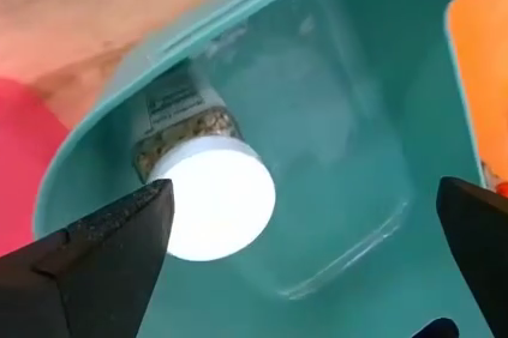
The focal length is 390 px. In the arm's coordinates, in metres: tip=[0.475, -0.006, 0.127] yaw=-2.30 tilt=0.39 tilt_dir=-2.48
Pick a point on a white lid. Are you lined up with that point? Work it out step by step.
White lid: pixel (208, 200)
Going straight down, the gripper lands at: (243, 120)
Offset right in the image ≈ -0.023 m
Offset up in the image ≈ -0.014 m
Image right, in the arm's axes = (cos(yaw), sin(yaw)) = (cos(-2.30), sin(-2.30)) = (-0.666, -0.746)
Image up, in the arm's axes = (-sin(yaw), cos(yaw)) = (0.746, -0.666)
Move = offset right · image right + offset up · image up = -0.023 · (-0.666, -0.746) + (-0.014) · (0.746, -0.666) = (0.005, 0.026) m
Goal = tip + move = (0.475, -0.006) + (0.005, 0.026) = (0.480, 0.020) m
Distance to move = √(0.005² + 0.026²) = 0.026 m
Lined up (within 0.02 m)? 0.026 ≥ 0.02, so no
